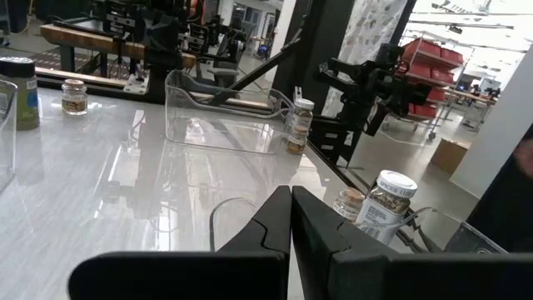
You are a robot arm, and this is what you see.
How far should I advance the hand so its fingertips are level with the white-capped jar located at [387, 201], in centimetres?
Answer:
18.2 cm
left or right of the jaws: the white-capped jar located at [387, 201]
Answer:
right
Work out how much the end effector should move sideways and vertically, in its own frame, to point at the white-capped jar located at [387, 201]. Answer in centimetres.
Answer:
13.0 cm to the right / 10.6 cm down
